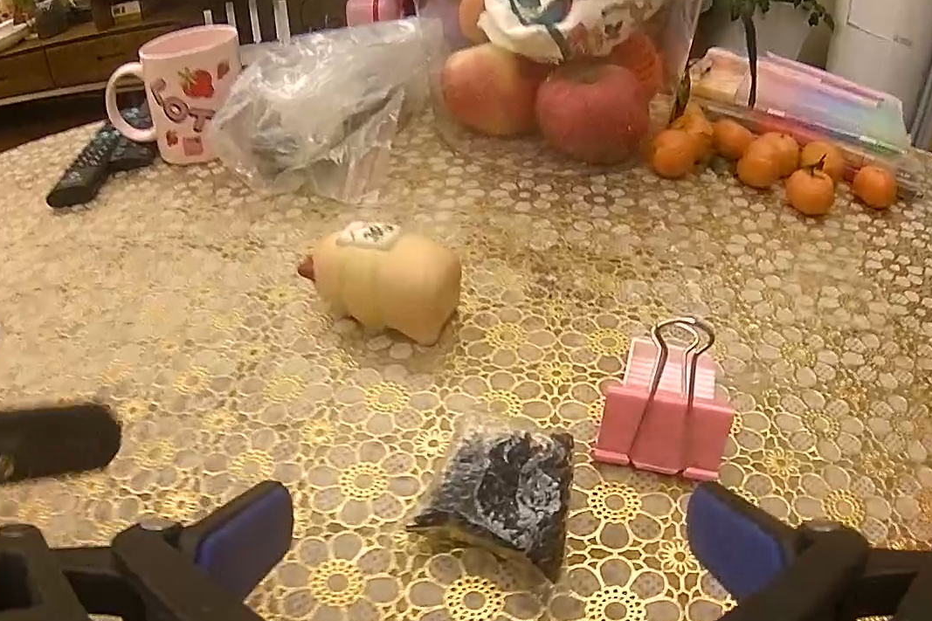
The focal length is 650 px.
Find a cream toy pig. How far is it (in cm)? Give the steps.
Location: (387, 284)
Edge pixels: (310, 250), (458, 305)
Apparent size = sqrt((458 - 310)^2 + (305 - 250)^2) = 158 px
Actual size: about 7.5 cm
Distance from the camera = focal length * actual size / apparent size = 650 * 7.5 / 158 = 30.9 cm
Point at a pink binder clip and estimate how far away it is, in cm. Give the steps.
Location: (662, 405)
Edge pixels: (610, 383), (730, 407)
Apparent size = sqrt((730 - 610)^2 + (407 - 383)^2) = 122 px
Actual size: about 4.6 cm
Distance from the camera = focal length * actual size / apparent size = 650 * 4.6 / 122 = 24.5 cm
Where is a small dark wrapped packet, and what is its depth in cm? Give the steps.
Location: (501, 496)
Edge pixels: (446, 465), (568, 510)
Apparent size = sqrt((568 - 446)^2 + (510 - 465)^2) = 130 px
Actual size: about 4.5 cm
Distance from the camera = focal length * actual size / apparent size = 650 * 4.5 / 130 = 22.5 cm
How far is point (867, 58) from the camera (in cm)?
128.4
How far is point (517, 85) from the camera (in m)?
0.43
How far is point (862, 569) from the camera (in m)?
0.07
